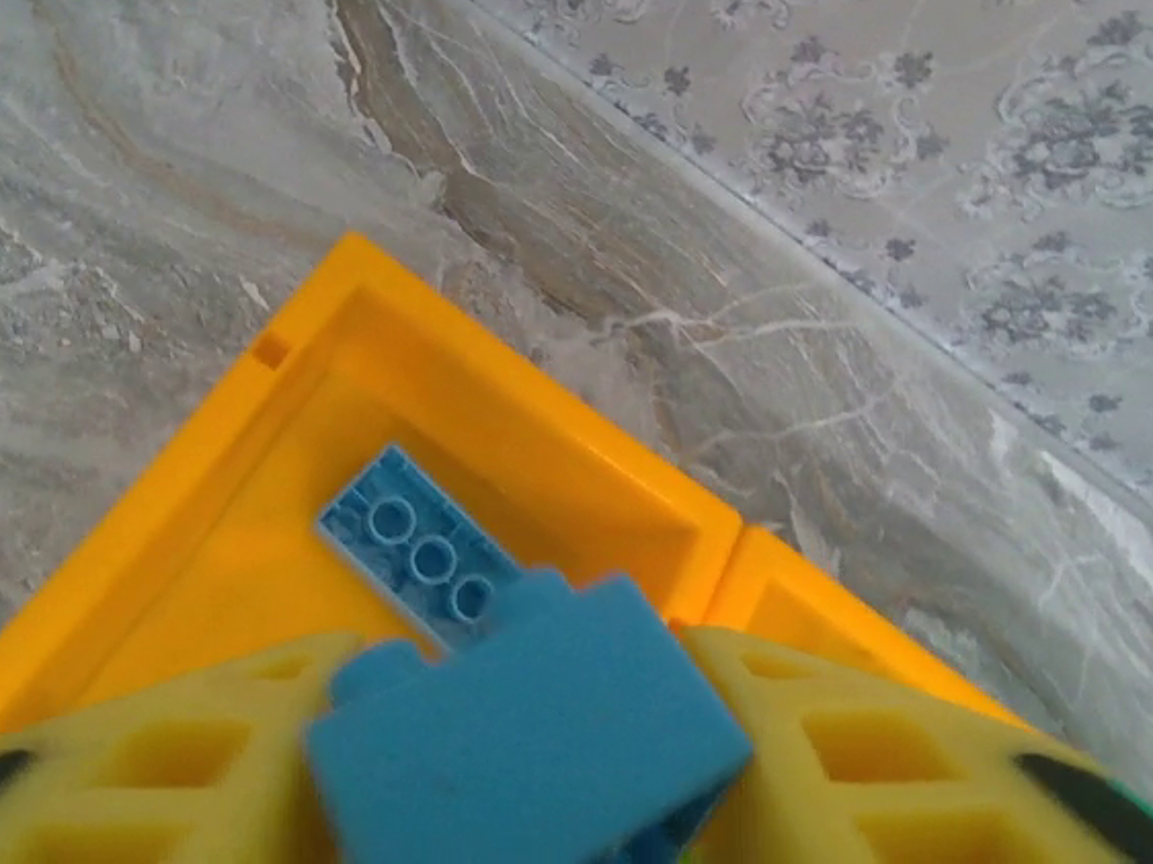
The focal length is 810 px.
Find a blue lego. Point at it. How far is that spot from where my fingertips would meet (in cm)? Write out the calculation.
Where the fingertips would meet: at (519, 675), depth ≈ 9.3 cm
Blue lego: at (565, 741), depth ≈ 6.3 cm
Forward = object depth − fingertip depth = 6.3 − 9.3 = -3.0 cm
Right of the fingertips ≈ 0.3 cm
Down from the fingertips ≈ -0.6 cm
Distance = √(forward² + right² + down²) = √((-3.0)² + 0.3² + (-0.6)²) = 3.1 cm
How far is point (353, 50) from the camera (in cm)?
29.4
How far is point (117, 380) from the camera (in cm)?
23.5
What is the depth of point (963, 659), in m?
0.302
